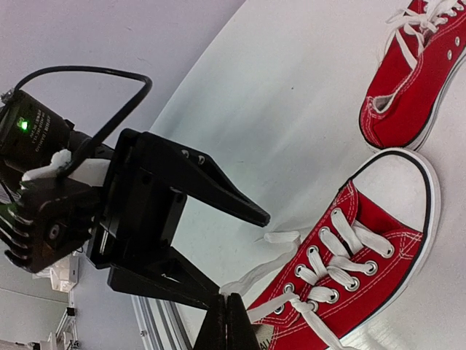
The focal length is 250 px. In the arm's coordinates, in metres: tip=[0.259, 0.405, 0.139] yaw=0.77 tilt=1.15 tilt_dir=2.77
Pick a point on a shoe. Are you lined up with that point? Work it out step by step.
Shoe: pixel (424, 55)
Going straight down, the gripper lands at: (316, 298)
Gap right in the picture ≈ 0.131 m
Gap up in the picture ≈ 0.141 m
Picture right, in the arm's axes = (cos(yaw), sin(yaw)) = (cos(0.77), sin(0.77)) = (0.718, 0.696)
Picture up, in the arm's axes = (-sin(yaw), cos(yaw)) = (-0.696, 0.718)
Move = gap right · picture right + gap up · picture up = 0.131 · (0.718, 0.696) + 0.141 · (-0.696, 0.718) = (-0.004, 0.192) m
New position = tip + move = (0.259, 0.405) + (-0.004, 0.192) = (0.255, 0.597) m
Length of the move = √((-0.004)² + 0.192²) = 0.192 m
Lined up (within 0.02 m)? 0.192 ≥ 0.02, so no
